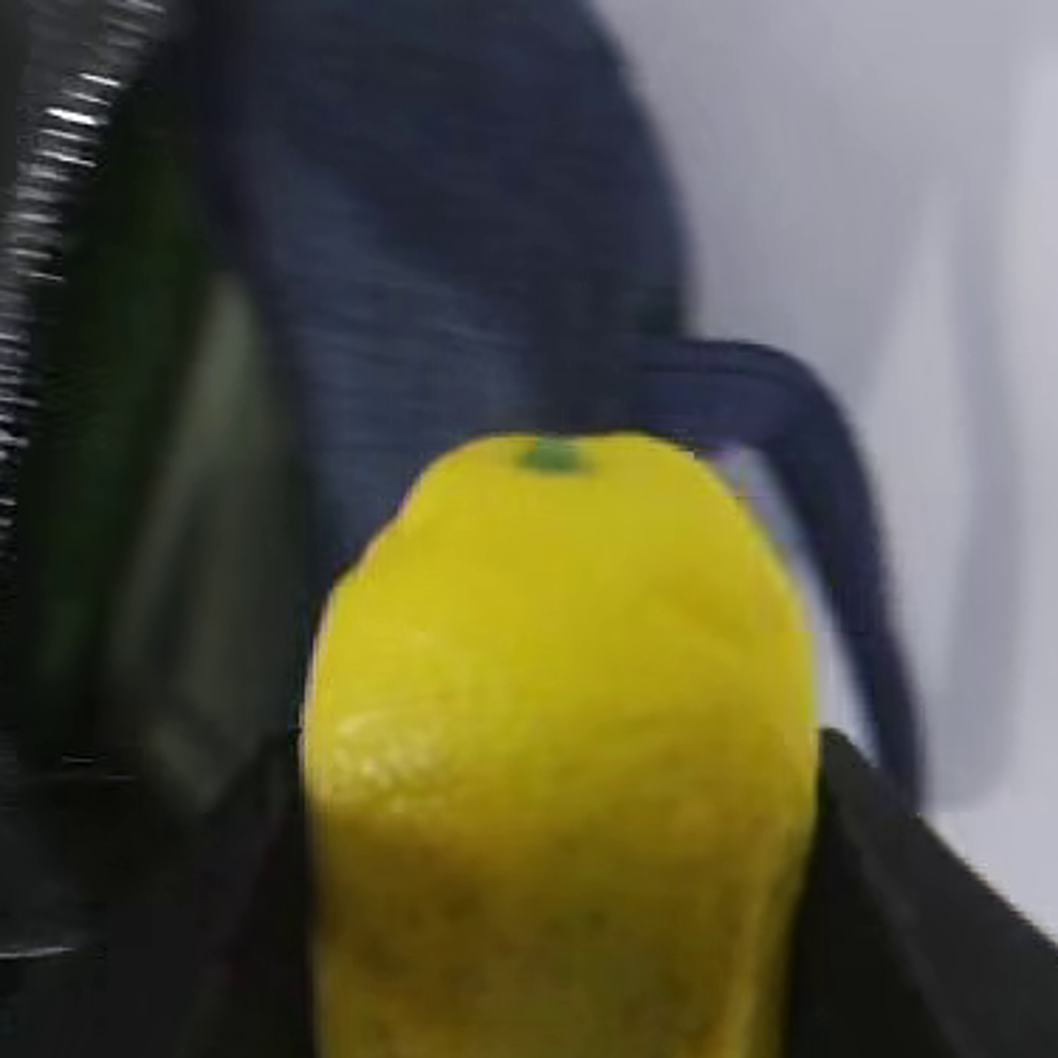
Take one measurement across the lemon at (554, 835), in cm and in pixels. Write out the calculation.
True span ≈ 3.6 cm
Endpoints: (311, 835), (811, 835)
Span in pixels = 811 - 311 = 500 px
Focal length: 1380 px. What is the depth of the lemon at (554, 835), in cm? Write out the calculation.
Distance from the camera = focal length * true span / span in pixels = 1380 * 3.6 / 500 = 9.9 cm
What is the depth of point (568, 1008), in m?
0.100
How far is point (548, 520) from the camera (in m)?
0.103
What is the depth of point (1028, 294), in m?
0.267
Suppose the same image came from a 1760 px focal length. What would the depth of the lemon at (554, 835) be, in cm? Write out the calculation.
Distance from the camera = focal length * true span / span in pixels = 1760 * 3.6 / 500 = 12.7 cm
